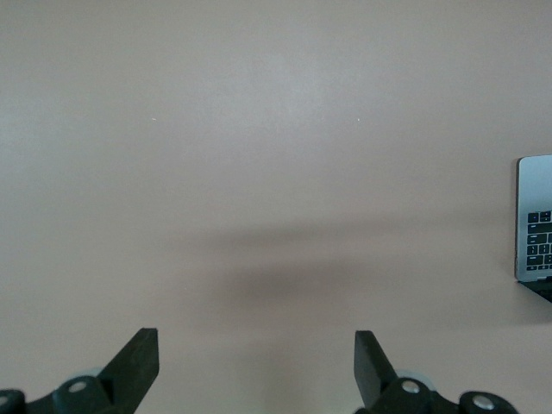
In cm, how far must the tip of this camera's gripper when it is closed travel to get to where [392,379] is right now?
7.1

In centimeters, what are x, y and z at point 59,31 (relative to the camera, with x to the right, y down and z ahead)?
(-34.4, -28.1, 51.8)

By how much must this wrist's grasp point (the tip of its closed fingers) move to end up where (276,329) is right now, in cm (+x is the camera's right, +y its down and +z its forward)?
(0.6, 14.8, 42.8)

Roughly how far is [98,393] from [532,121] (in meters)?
0.65

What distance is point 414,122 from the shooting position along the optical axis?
527 millimetres

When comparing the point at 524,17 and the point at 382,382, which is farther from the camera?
the point at 524,17

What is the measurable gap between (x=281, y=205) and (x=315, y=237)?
0.256ft

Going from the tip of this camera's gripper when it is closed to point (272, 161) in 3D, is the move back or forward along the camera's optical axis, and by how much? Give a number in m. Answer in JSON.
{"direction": "forward", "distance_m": 0.379}

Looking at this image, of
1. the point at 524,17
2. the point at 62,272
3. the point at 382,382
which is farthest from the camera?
the point at 62,272

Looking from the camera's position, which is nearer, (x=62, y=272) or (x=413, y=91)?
(x=413, y=91)

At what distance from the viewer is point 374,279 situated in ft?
1.88

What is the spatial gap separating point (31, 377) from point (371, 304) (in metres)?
0.65

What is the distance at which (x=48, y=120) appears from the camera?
1.779 feet

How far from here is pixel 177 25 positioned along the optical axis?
20.17 inches

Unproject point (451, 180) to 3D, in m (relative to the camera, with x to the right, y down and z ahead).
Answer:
(0.281, -0.049, 0.541)

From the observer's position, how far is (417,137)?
1.741ft

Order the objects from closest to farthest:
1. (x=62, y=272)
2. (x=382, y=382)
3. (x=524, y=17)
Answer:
(x=382, y=382) < (x=524, y=17) < (x=62, y=272)

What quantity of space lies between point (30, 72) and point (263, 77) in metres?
0.37

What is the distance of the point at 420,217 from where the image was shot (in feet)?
1.81

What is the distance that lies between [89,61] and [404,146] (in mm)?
518

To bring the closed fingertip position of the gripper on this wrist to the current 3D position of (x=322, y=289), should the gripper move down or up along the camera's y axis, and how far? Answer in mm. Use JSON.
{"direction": "down", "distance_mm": 73}

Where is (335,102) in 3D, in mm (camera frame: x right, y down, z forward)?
(90, -171, 525)

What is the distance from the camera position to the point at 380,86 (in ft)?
1.70

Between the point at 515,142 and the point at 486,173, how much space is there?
0.209ft

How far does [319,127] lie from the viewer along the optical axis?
0.53m

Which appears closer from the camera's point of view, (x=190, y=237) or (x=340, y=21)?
(x=340, y=21)

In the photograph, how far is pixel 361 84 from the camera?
0.52 metres
